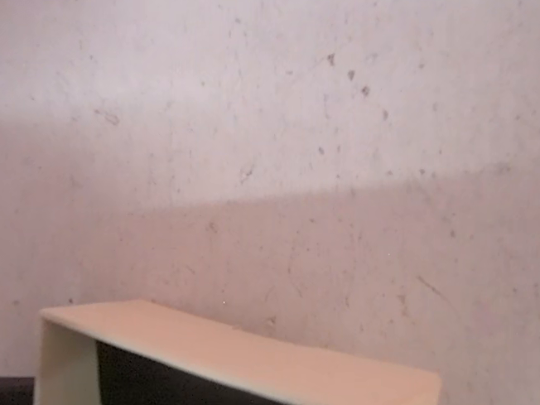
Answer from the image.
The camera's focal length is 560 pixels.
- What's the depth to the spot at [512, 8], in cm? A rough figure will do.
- Approximately 13 centimeters.
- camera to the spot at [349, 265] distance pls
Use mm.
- Approximately 141 millimeters.
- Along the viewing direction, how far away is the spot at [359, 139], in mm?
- Approximately 141 millimeters.
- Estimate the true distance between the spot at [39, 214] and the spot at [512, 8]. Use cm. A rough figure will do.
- Approximately 14 centimeters.
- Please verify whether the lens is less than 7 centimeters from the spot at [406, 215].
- No.
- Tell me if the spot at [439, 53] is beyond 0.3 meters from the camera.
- No.
